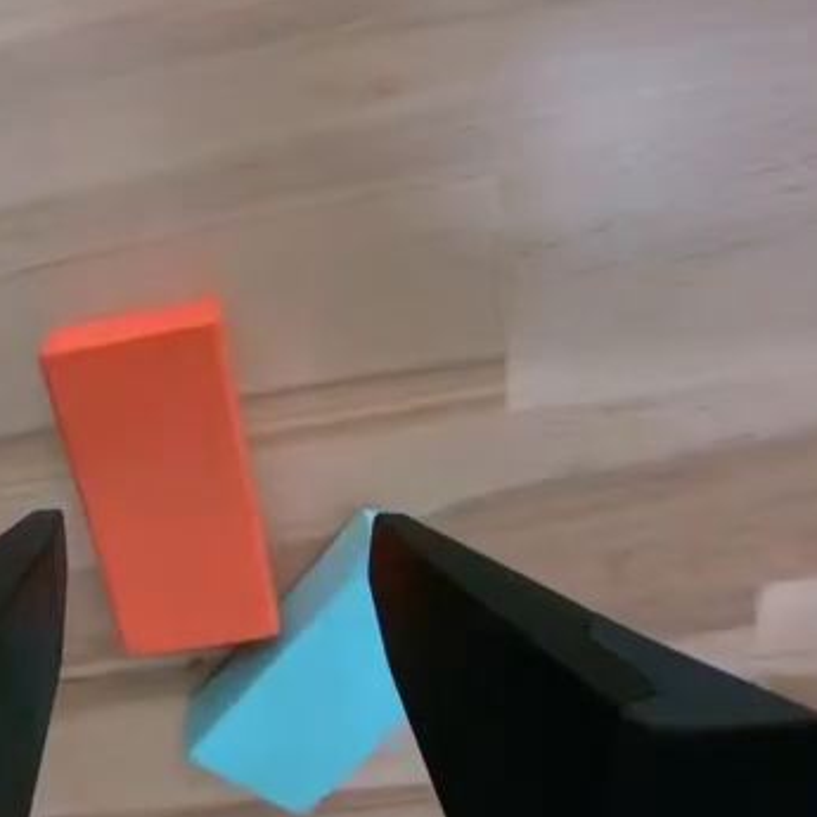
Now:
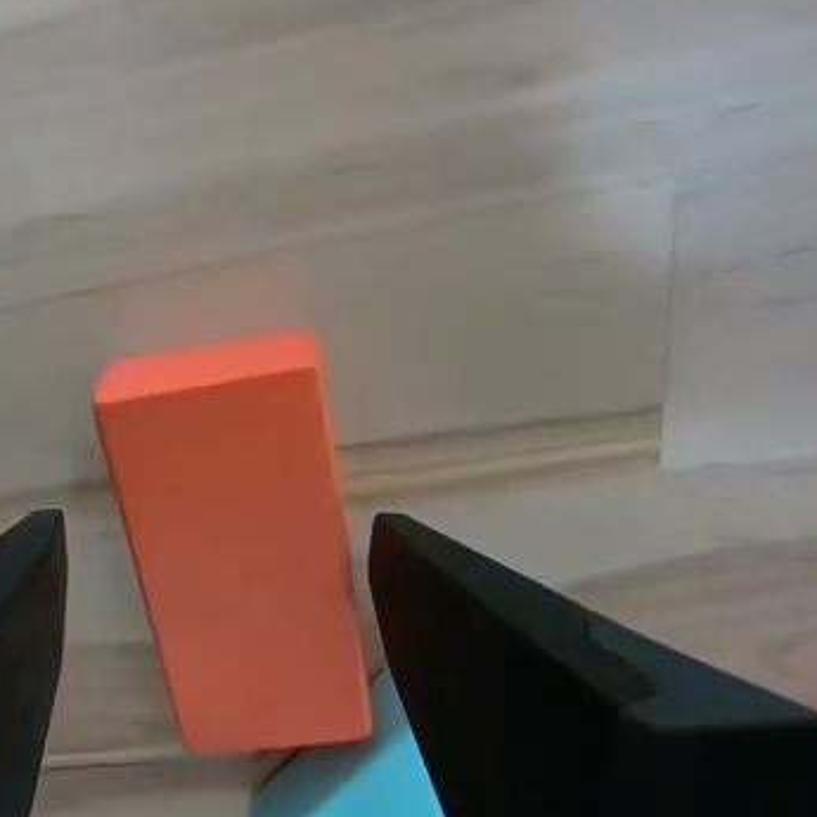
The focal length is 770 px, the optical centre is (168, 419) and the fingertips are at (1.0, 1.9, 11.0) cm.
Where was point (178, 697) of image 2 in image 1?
[121, 613]
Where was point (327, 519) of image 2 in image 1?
[230, 449]
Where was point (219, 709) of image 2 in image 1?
[156, 621]
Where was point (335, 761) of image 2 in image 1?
[253, 657]
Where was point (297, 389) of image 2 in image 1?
[202, 345]
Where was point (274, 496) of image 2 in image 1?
[186, 431]
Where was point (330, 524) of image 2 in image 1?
[232, 453]
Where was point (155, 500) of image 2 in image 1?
[95, 444]
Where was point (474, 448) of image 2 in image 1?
[355, 395]
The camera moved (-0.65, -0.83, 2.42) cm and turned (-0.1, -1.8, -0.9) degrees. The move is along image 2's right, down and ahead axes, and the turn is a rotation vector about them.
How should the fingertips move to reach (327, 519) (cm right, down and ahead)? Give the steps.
Match in image 1: (230, 449)
Lens distortion: small
Without the rotation = (230, 449) rotated by (0.1, 1.8, 0.9) degrees = (254, 449)
Shift in x = 254 − 327 = -73 px
Pixels from centre = 254 − 168 = 86 px
Depth = (focal length × move right − pixels from centre × move ahead) / shift = (770 × (-0.65) − 86 × 2.42) / (-73) = (-500.5 − 208.12) / (-73) = -708.62 / (-73) = 9.7 cm
Right of the camera = (x − centre x) × depth / focal length = (327 − 168) × 9.7 / 770 = 2.0 cm
Down from the camera = (y − centre y) × depth / focal length = (519 − 419) × 9.7 / 770 = 1.3 cm
Offset = (right, down, depth) − fingertips = (2.0, 1.3, 9.7) − (1.0, 1.9, 11.0) = (1.0, -0.6, -1.3) cm
Between the fingers? maybe
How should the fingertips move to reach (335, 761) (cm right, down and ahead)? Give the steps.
Match in image 1: (253, 657)
Lens distortion: small
Without the rotation = (253, 657) rotated by (0.1, 1.8, 0.9) degrees = (274, 658)
Shift in y = 658 − 761 = -103 px
Pixels from centre = 658 − 419 = 239 px
Depth = (focal length × move down − pixels from centre × move ahead) / shift = (770 × (-0.83) − 239 × 2.42) / (-103) = (-639.1 − 578.38) / (-103) = -1217.48 / (-103) = 11.8 cm
Right of the camera = (x − centre x) × depth / focal length = (335 − 168) × 11.8 / 770 = 2.6 cm
Down from the camera = (y − centre y) × depth / focal length = (761 − 419) × 11.8 / 770 = 5.2 cm
Offset = (right, down, depth) − fingertips = (2.6, 5.2, 11.8) − (1.0, 1.9, 11.0) = (1.6, 3.3, 0.8) cm
Between the fingers? no
